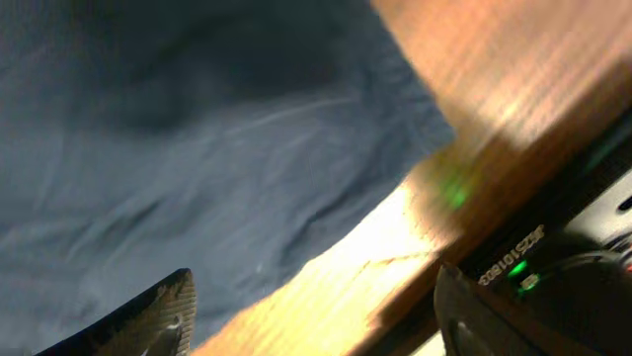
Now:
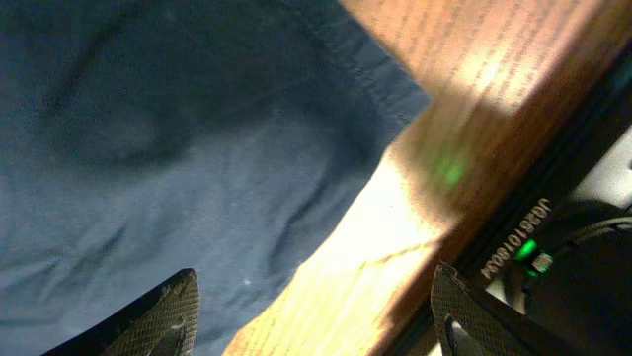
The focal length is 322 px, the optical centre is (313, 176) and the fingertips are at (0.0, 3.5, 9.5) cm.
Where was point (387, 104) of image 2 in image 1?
[419, 134]
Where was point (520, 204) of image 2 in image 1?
[516, 229]
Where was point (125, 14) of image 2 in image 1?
[213, 20]
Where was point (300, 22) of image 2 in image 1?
[361, 55]
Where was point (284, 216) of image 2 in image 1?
[305, 215]
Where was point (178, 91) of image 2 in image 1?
[240, 90]
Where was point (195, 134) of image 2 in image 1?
[244, 130]
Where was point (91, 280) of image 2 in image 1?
[119, 245]
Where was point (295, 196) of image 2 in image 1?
[319, 199]
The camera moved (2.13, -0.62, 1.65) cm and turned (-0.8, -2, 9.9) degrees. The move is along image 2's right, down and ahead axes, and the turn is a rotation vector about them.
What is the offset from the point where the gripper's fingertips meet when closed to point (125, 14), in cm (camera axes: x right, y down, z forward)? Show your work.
Match in image 1: (213, 20)
Lens distortion: small
Corrected for the turn = (213, 20) rotated by (0.8, 2, -9.9) degrees = (199, 35)
Shift in x = 199 − 125 = 74 px
Pixels from centre = 199 − 313 = -114 px
Depth = (focal length × move right − pixels from centre × move ahead) / shift = (322 × 2.13 − (-114) × 1.65) / 74 = (685.86 − (-188.1)) / 74 = 873.96 / 74 = 11.8 cm
Right of the camera = (x − centre x) × depth / focal length = (125 − 313) × 11.8 / 322 = -6.9 cm
Down from the camera = (y − centre y) × depth / focal length = (14 − 176) × 11.8 / 322 = -5.9 cm
Offset = (right, down, depth) − fingertips = (-6.9, -5.9, 11.8) − (0.0, 3.5, 9.5) = (-6.9, -9.4, 2.3) cm
If I closed now, would that point be between the fingertips? no
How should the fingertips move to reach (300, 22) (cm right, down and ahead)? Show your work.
Match in image 1: (361, 55)
Lens distortion: small
Corrected for the turn = (361, 55) rotated by (0.8, 2, -9.9) degrees = (351, 42)
Shift in x = 351 − 300 = 51 px
Pixels from centre = 351 − 313 = 38 px
Depth = (focal length × move right − pixels from centre × move ahead) / shift = (322 × 2.13 − 38 × 1.65) / 51 = (685.86 − 62.7) / 51 = 623.16 / 51 = 12.2 cm
Right of the camera = (x − centre x) × depth / focal length = (300 − 313) × 12.2 / 322 = -0.5 cm
Down from the camera = (y − centre y) × depth / focal length = (22 − 176) × 12.2 / 322 = -5.8 cm
Offset = (right, down, depth) − fingertips = (-0.5, -5.8, 12.2) − (0.0, 3.5, 9.5) = (-0.5, -9.3, 2.7) cm
If I closed now, would that point be between the fingertips? no
